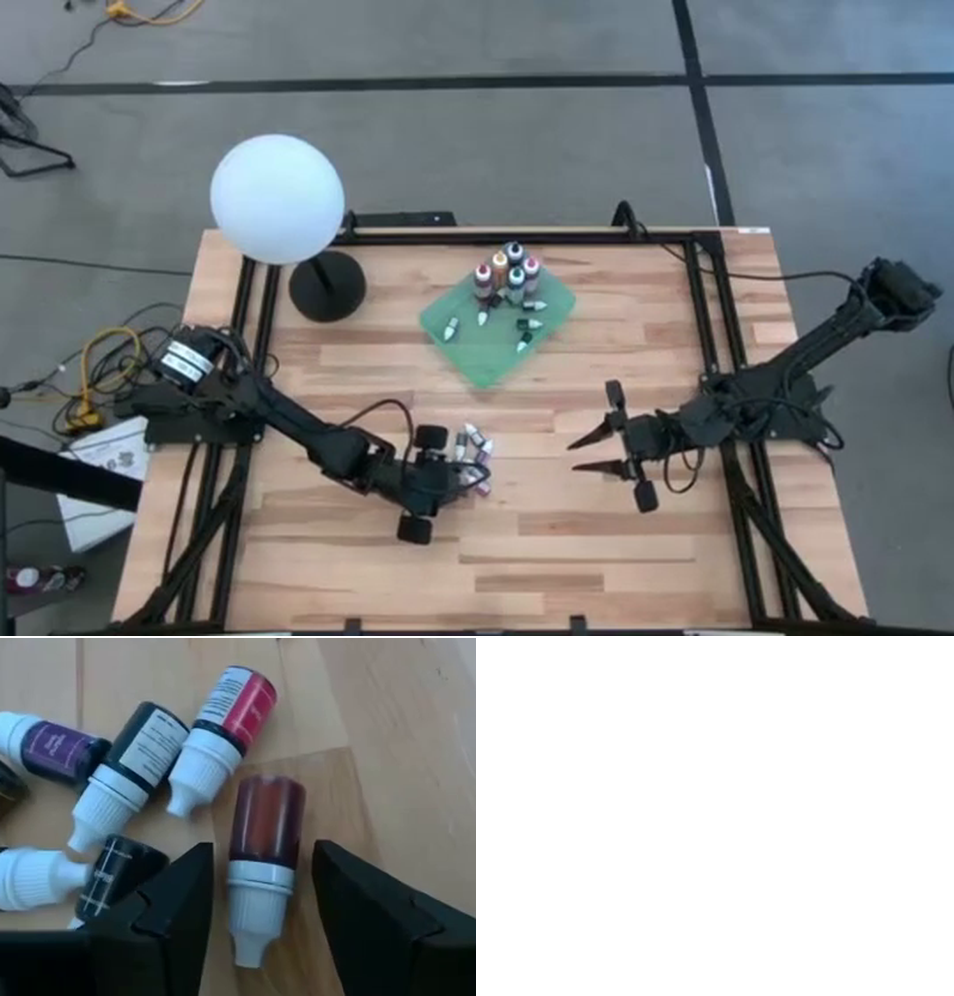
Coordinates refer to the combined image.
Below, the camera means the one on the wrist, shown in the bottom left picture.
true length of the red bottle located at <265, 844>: 49 mm
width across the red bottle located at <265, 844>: 17 mm
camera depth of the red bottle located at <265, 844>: 99 mm
